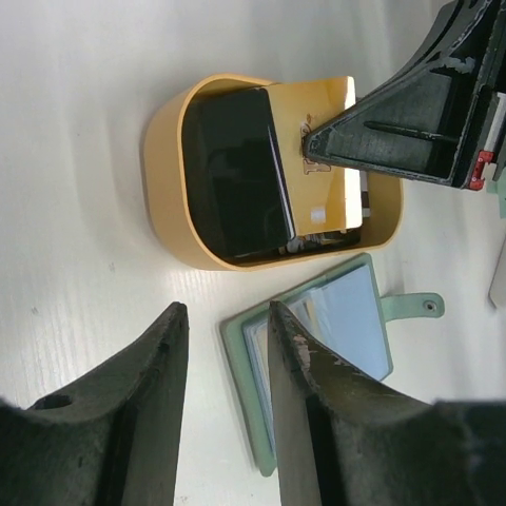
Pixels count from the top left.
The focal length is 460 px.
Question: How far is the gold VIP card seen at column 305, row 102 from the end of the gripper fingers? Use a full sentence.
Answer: Distance from the claw tips to the gold VIP card seen at column 305, row 102 is estimated at 15.0 centimeters.

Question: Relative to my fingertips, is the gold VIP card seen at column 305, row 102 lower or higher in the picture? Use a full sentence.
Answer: In the picture, the gold VIP card seen at column 305, row 102 appears higher than the fingertips.

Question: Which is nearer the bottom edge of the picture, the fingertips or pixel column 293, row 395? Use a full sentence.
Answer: Pixel column 293, row 395 is closer to the bottom edge than the fingertips.

